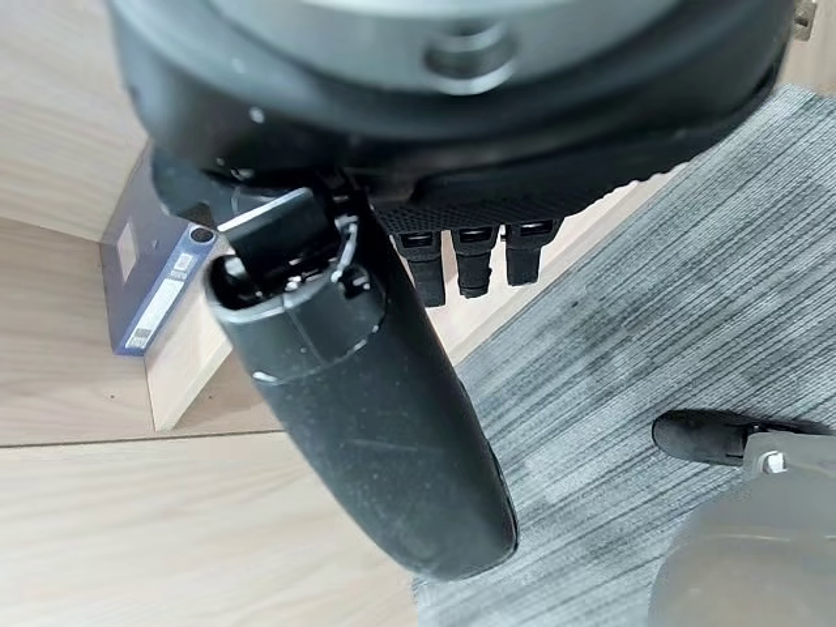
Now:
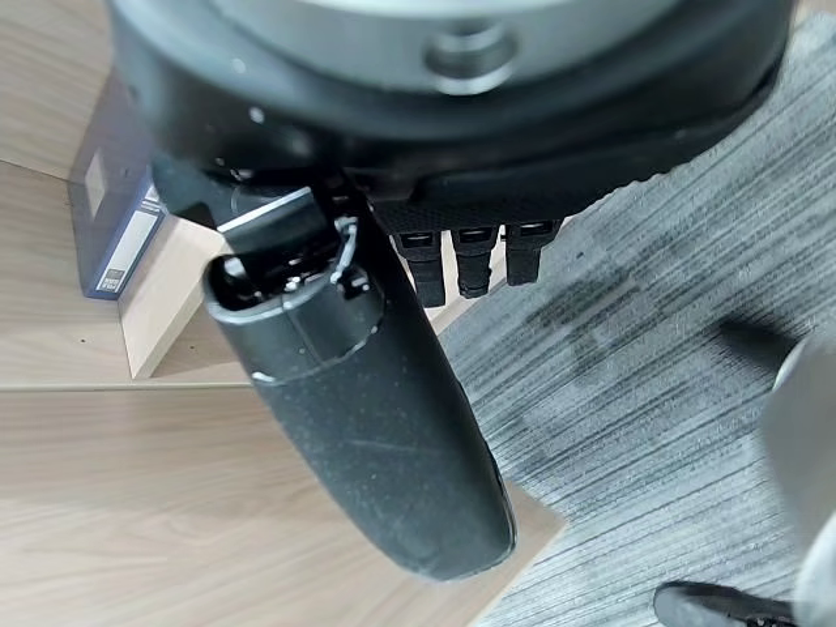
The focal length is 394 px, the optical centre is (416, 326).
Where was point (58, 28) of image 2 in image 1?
[95, 113]
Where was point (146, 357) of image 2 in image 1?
[171, 410]
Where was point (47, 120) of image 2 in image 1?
[83, 191]
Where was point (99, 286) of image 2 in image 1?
[128, 344]
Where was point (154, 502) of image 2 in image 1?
[174, 549]
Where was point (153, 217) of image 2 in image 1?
[180, 283]
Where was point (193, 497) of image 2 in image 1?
[209, 543]
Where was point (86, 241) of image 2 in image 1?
[117, 302]
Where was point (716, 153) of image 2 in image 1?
[697, 210]
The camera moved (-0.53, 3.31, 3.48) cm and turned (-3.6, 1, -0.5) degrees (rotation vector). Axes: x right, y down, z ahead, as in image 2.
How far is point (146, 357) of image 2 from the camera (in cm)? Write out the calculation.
Match in image 1: (171, 410)
Lens distortion: small
With the camera's turn undone = (171, 410) rotated by (3.6, -1, 0.5) degrees = (164, 383)
Disparity in y = 383 - 357 = 26 px
Pixels from centre = 383 - 326 = 57 px
Depth = (focal length · move down - pixels from centre · move ahead) / disparity = (394 · 3.31 - 57 · 3.48) / 26 = (1304.14 - 198.36) / 26 = 1105.78 / 26 = 42.5 cm
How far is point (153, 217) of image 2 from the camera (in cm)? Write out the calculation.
Match in image 1: (180, 283)
Lens distortion: small
With the camera's turn undone = (180, 283) rotated by (3.6, -1, 0.5) degrees = (169, 255)
Disparity in y = 255 - 217 = 38 px
Pixels from centre = 255 - 326 = -71 px
Depth = (focal length · move down - pixels from centre · move ahead) / disparity = (394 · 3.31 - (-71) · 3.48) / 38 = (1304.14 - (-247.08)) / 38 = 1551.22 / 38 = 40.8 cm
